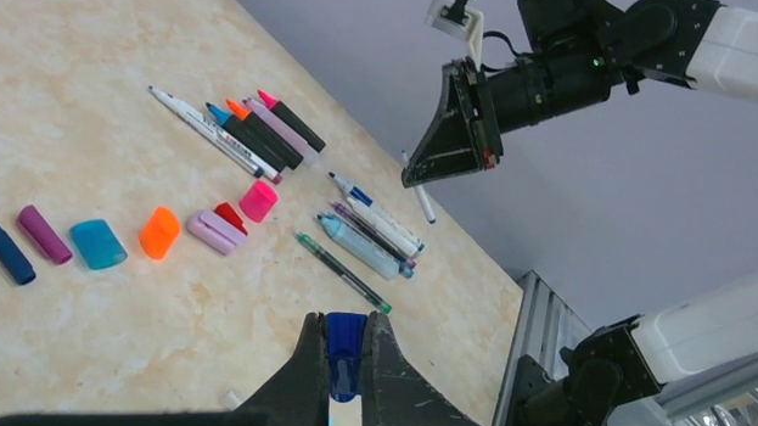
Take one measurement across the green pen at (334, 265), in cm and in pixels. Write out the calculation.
Real span ≈ 11.7 cm
Edge pixels: (296, 232), (389, 311)
Span in the image = √((389 − 296)² + (311 − 232)²) = 122 px
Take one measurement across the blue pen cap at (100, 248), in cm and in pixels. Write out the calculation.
Real span ≈ 3.4 cm
Edge pixels: (84, 222), (111, 265)
Span in the image = √((111 − 84)² + (265 − 222)²) = 51 px
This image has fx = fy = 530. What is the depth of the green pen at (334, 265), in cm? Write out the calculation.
Distance from the camera = focal length × real span / span in the image = 530 × 11.7 / 122 = 50.8 cm
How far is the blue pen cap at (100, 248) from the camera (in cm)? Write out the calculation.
Distance from the camera = focal length × real span / span in the image = 530 × 3.4 / 51 = 35.3 cm
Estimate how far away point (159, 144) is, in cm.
46.0
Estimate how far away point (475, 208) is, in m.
0.80
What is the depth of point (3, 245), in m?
0.31
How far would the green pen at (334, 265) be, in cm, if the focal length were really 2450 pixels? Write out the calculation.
Distance from the camera = focal length × real span / span in the image = 2450 × 11.7 / 122 = 235.0 cm
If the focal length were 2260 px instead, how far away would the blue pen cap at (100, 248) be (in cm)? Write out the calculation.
Distance from the camera = focal length × real span / span in the image = 2260 × 3.4 / 51 = 150.7 cm
